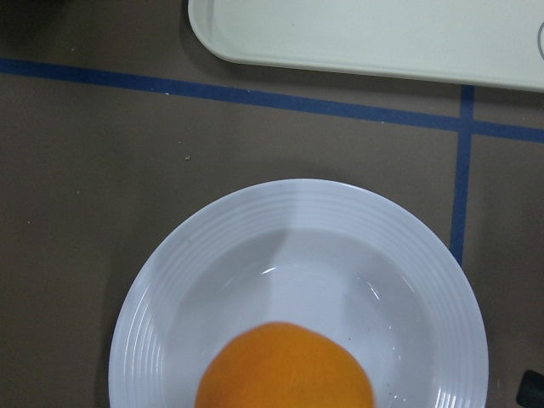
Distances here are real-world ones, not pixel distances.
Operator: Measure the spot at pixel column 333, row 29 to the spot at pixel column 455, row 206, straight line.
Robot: They're about 6.0 inches apart.
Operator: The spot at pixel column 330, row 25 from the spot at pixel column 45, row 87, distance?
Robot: About 7.8 inches apart.
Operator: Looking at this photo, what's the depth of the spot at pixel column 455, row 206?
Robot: Roughly 11.0 inches.
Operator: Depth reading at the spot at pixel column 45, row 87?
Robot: Around 10.4 inches.
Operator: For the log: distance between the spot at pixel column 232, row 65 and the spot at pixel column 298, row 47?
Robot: They're about 1.9 inches apart.
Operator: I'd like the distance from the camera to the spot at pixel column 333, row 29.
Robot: Maybe 10.9 inches.
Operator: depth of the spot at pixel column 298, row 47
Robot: Somewhere near 10.8 inches.
